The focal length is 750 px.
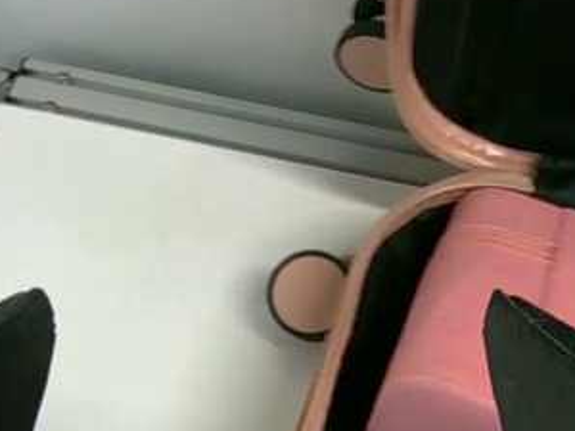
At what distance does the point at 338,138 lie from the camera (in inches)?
22.65

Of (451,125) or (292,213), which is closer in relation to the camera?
(451,125)

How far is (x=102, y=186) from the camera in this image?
550mm

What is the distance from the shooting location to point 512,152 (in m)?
0.444

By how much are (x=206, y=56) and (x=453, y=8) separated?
10.41 inches

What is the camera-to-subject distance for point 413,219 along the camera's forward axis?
43.1 cm

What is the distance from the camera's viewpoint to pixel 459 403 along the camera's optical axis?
32.0 cm

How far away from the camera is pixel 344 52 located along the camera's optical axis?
472mm

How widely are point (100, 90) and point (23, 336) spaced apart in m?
0.501

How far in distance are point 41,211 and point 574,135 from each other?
0.361m

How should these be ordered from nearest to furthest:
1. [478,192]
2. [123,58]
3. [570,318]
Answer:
[570,318], [478,192], [123,58]

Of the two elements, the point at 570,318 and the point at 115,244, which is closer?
the point at 570,318

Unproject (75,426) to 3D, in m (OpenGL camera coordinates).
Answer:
(-0.132, -0.131, -0.468)

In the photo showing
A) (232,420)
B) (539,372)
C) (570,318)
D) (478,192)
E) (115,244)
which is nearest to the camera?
(539,372)

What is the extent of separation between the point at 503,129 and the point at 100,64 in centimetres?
35.3

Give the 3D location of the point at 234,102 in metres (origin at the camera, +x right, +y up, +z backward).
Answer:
(-0.042, 0.090, -0.598)

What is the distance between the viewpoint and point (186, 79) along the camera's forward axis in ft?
2.032

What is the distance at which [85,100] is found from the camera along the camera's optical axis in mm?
602

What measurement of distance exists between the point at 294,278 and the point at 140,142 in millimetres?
185

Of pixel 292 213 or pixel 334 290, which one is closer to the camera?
pixel 334 290

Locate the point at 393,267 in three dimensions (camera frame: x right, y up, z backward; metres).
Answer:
(0.061, -0.029, -0.430)

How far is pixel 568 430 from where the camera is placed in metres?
0.104

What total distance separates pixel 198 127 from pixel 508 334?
0.470 meters
